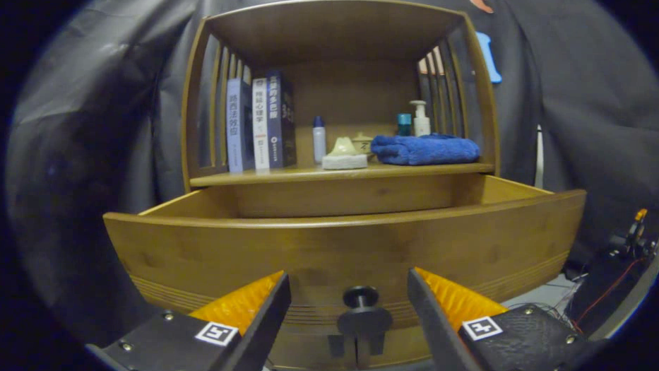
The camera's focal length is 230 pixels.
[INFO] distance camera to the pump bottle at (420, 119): 593 millimeters
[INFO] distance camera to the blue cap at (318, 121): 591 millimeters
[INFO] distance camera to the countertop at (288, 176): 355 millimeters
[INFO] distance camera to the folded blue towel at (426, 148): 366 millimeters
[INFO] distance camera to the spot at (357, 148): 578 millimeters
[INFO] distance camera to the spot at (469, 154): 377 millimeters
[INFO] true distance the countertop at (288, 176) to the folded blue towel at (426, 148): 236 millimeters
